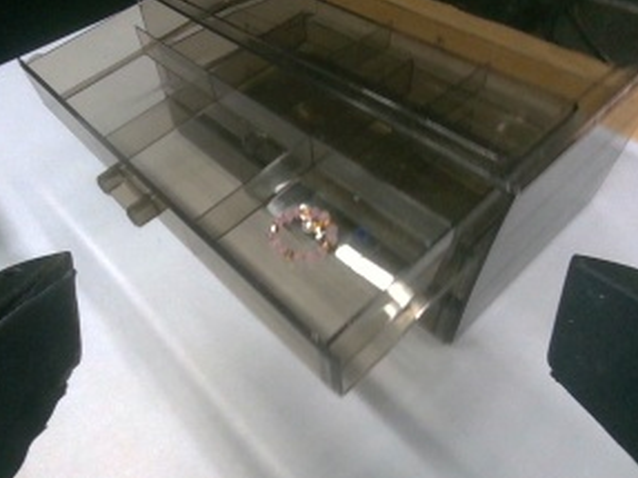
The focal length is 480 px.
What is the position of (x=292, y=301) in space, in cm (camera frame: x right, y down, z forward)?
(-1.4, 3.3, 25.3)

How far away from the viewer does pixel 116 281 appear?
26.2 cm

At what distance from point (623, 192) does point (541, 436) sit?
15.9 centimetres

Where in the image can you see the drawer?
(238,216)

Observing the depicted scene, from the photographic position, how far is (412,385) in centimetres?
22.5

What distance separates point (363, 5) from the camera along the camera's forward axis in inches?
12.16

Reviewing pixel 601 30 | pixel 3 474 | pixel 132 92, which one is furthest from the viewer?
pixel 132 92

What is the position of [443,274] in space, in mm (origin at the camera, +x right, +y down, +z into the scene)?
(43, 12, 174)

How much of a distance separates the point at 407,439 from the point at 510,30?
211 millimetres

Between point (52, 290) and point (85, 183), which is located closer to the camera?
point (52, 290)

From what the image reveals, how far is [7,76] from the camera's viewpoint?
1.308 ft

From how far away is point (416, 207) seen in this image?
175mm

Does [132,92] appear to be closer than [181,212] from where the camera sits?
No

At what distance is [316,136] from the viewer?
0.204 m

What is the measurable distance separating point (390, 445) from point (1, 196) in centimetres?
29.0

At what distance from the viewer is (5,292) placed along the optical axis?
2.62 inches

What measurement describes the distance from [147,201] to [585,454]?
0.668ft

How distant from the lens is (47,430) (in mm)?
211
